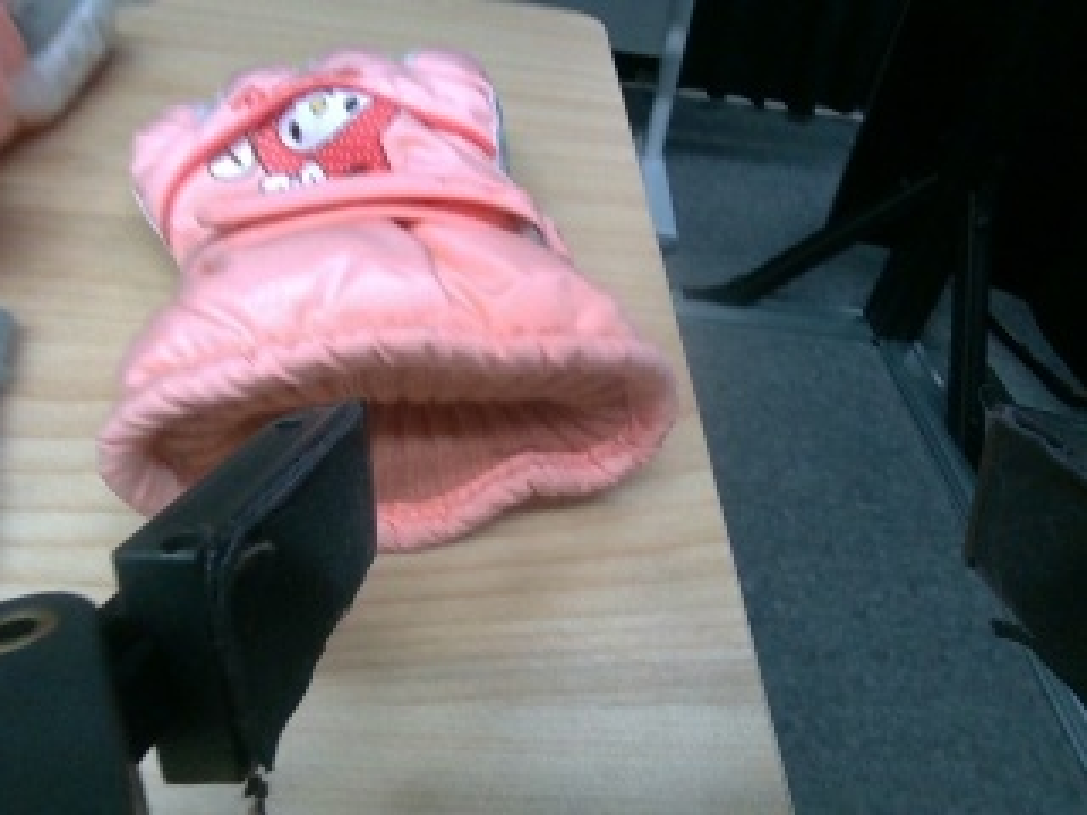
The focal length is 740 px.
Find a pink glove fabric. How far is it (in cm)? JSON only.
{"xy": [385, 290], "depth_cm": 12.2}
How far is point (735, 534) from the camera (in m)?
0.956
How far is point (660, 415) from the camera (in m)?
0.147
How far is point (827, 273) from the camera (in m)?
1.479
